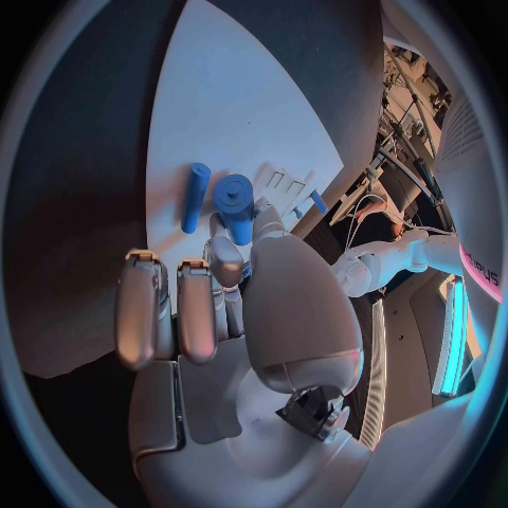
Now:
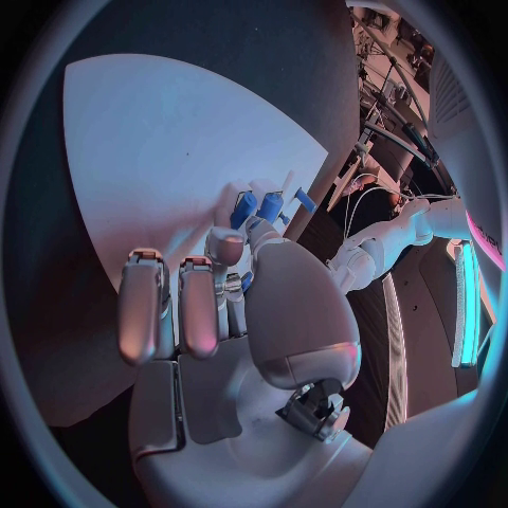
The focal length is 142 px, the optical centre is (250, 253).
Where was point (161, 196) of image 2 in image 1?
[218, 148]
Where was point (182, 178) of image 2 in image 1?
[237, 140]
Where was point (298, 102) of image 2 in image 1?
[330, 113]
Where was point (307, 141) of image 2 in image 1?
[329, 149]
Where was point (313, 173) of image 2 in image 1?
[328, 180]
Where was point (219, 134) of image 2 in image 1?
[273, 118]
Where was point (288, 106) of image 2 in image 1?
[322, 114]
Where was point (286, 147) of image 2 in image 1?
[313, 148]
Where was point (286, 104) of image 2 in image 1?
[321, 112]
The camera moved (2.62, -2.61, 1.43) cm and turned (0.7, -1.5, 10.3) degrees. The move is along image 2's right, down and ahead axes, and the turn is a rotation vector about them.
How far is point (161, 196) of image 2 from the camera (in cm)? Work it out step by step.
Same point in image 1: (218, 148)
Lens distortion: too large to triangulate
Depth by eye ≈ 7.9 cm
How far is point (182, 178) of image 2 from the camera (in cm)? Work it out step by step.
Same point in image 1: (237, 140)
Lens distortion: too large to triangulate
Depth by eye ≈ 8.4 cm
